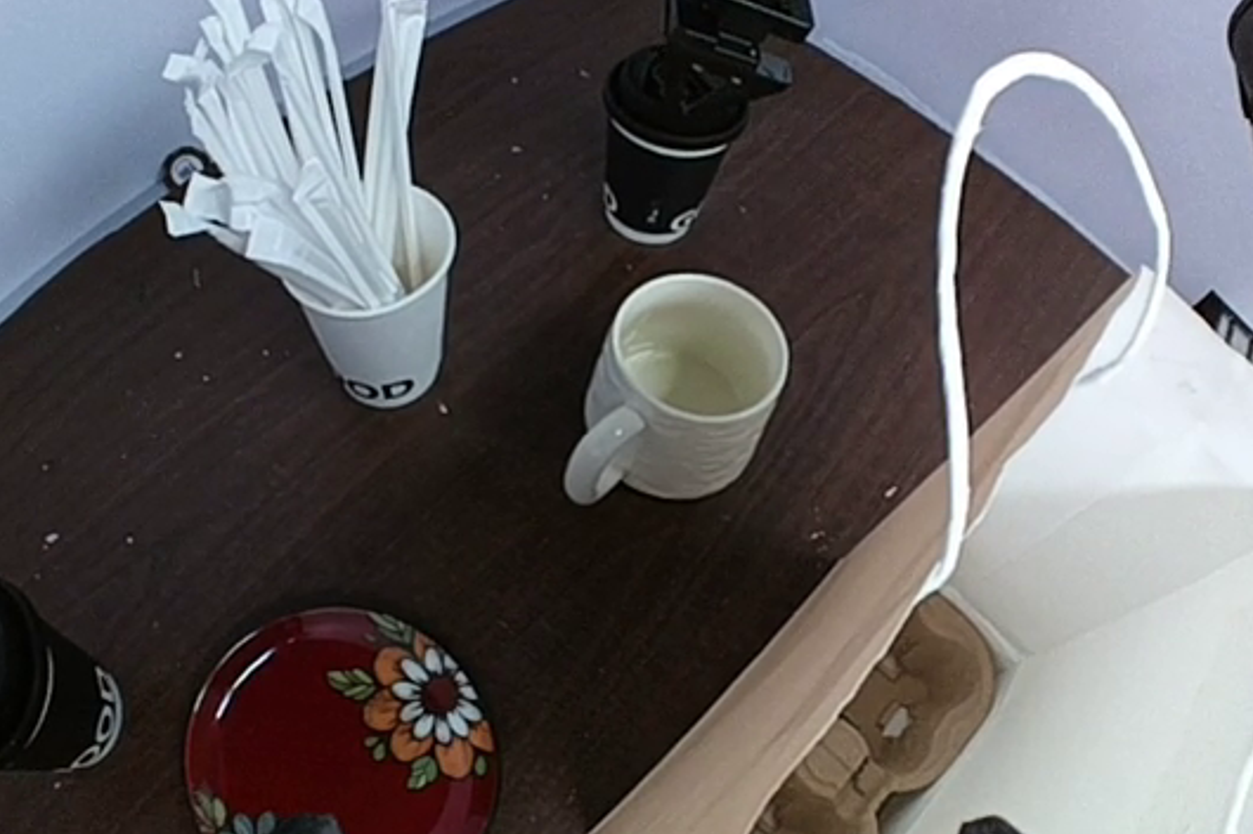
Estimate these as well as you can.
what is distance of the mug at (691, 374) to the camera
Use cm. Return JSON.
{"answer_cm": 46.7}

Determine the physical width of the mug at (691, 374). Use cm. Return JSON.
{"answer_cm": 9.1}

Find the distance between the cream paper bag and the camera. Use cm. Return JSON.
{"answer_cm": 27.3}

